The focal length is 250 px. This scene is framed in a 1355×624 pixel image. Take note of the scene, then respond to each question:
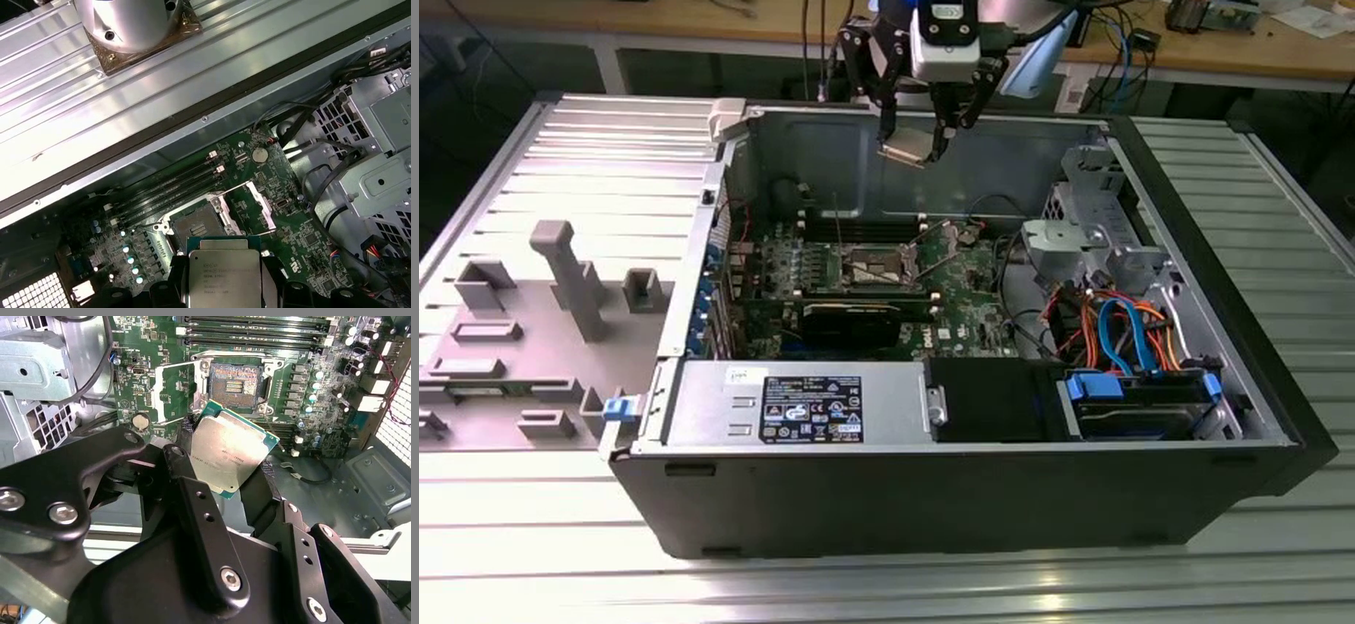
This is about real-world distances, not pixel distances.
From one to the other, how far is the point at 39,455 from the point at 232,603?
0.228 feet

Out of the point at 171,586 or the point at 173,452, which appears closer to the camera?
the point at 171,586

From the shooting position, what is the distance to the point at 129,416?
1.063 ft

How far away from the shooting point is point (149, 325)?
26.3 centimetres

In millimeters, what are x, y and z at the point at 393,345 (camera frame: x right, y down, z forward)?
(190, -124, 253)

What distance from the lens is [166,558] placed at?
0.229ft

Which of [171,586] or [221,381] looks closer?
[171,586]

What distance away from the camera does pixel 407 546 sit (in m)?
0.228

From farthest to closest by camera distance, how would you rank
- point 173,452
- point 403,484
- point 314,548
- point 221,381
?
point 221,381
point 403,484
point 173,452
point 314,548

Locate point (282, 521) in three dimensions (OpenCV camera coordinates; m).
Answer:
(0.033, 0.023, 0.108)

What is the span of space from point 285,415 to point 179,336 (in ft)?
0.509

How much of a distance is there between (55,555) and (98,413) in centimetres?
31.3

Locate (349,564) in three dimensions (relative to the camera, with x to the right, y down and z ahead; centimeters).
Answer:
(5.5, 3.6, 9.5)

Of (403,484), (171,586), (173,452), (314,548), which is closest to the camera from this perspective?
(171,586)

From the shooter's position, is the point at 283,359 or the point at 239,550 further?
the point at 283,359

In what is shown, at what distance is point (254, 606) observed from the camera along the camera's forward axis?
68 millimetres

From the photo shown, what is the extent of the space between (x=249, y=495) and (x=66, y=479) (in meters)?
0.098

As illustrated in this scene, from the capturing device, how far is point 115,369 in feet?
0.952

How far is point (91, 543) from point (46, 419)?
0.148 meters

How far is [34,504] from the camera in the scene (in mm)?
63

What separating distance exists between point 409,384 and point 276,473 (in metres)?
0.161

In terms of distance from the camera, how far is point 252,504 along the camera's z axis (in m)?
0.141

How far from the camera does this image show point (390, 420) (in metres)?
0.266
